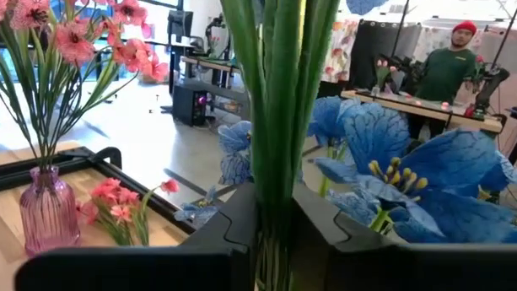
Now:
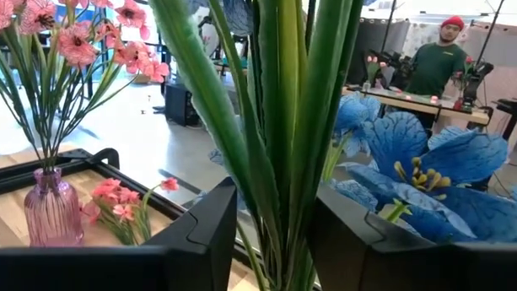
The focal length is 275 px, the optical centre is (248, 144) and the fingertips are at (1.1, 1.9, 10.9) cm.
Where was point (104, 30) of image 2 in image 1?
[101, 27]
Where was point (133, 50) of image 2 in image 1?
[132, 48]
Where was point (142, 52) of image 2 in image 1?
[140, 51]
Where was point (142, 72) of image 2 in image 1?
[141, 71]
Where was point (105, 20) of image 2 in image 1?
[102, 17]
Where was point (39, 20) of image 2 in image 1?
[31, 15]
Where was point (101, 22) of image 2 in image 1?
[100, 19]
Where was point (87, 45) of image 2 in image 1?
[84, 43]
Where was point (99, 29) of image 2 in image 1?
[98, 26]
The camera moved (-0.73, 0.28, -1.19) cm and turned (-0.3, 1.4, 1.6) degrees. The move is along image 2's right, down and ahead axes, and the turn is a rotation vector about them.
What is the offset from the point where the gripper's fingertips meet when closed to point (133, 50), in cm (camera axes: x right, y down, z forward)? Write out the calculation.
Same point in image 1: (132, 48)
Lens distortion: small
Without the rotation = (132, 48) rotated by (0.3, -1.4, -1.6) degrees = (121, 49)
Parallax in x = 121 - 133 = -12 px
Pixels from centre = 121 - 248 = -127 px
Depth = (focal length * move right - pixels from centre * move ahead) / parallax = (275 * (-0.73) - (-127) * (-1.19)) / (-12) = (-200.75 - 151.13) / (-12) = -351.88 / (-12) = 29.3 cm
Right of the camera: about -12.4 cm
Down from the camera: about -10.1 cm
From the fingertips = (right, down, depth) - fingertips = (-12.4, -10.1, 29.3) - (1.1, 1.9, 10.9) = (-13.5, -12.0, 18.4) cm
Is that point where the fingertips would close? no
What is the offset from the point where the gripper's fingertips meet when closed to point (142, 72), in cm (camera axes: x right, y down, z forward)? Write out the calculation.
Same point in image 1: (141, 71)
Lens distortion: small
Without the rotation = (141, 71) rotated by (0.3, -1.4, -1.6) degrees = (131, 72)
Parallax in x = 131 - 142 = -11 px
Pixels from centre = 131 - 248 = -117 px
Depth = (focal length * move right - pixels from centre * move ahead) / parallax = (275 * (-0.73) - (-117) * (-1.19)) / (-11) = (-200.75 - 139.23) / (-11) = -339.98 / (-11) = 30.9 cm
Right of the camera = (x - centre x) * depth / focal length = (142 - 248) * 30.9 / 275 = -11.9 cm
Down from the camera = (y - centre y) * depth / focal length = (72 - 144) * 30.9 / 275 = -8.1 cm
From the fingertips = (right, down, depth) - fingertips = (-11.9, -8.1, 30.9) - (1.1, 1.9, 10.9) = (-13.0, -10.0, 20.0) cm
Is that point where the fingertips would close? no
